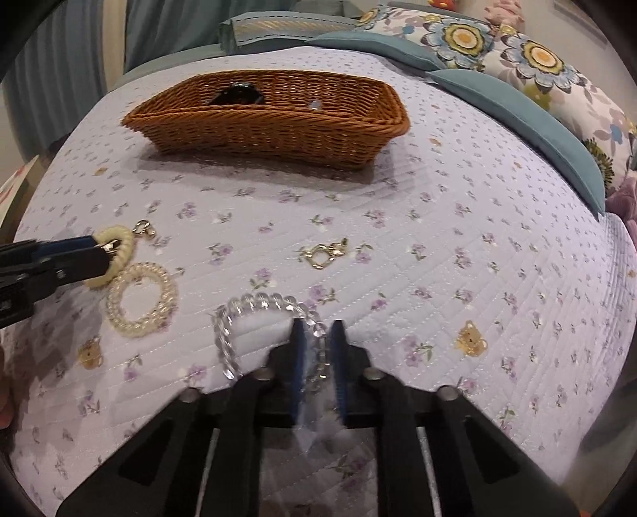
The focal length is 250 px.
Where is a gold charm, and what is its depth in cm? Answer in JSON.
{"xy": [325, 253], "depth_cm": 15.5}
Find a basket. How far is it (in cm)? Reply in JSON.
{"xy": [270, 127], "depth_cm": 17.3}
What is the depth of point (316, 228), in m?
0.167
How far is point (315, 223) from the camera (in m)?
0.170
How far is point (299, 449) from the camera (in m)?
0.084
